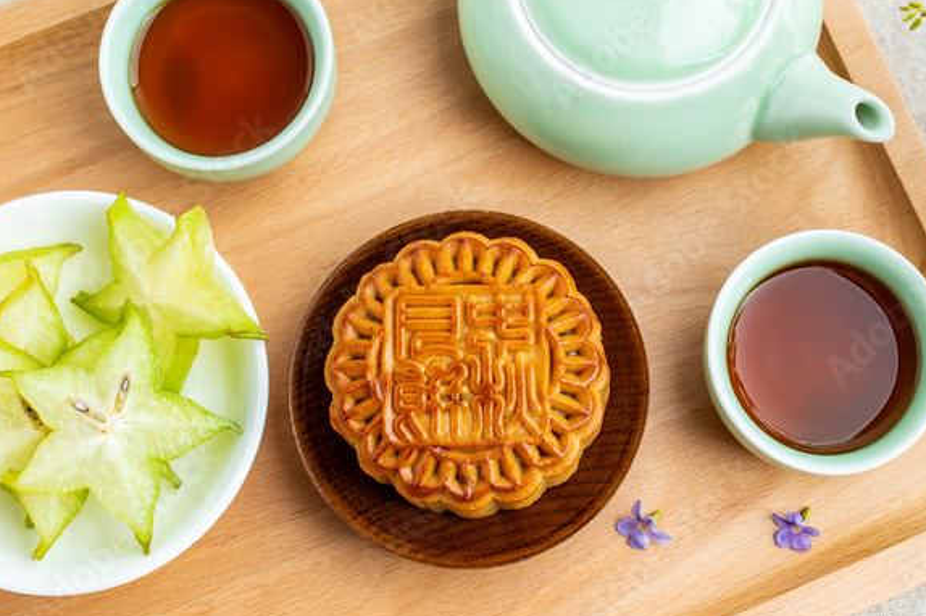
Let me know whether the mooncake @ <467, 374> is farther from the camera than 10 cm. yes
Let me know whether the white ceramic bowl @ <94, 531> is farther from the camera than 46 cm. no
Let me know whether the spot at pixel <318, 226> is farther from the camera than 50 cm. no
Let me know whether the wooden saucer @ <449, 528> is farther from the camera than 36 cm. no
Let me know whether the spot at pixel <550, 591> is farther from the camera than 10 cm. yes
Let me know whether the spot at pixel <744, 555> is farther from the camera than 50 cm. no
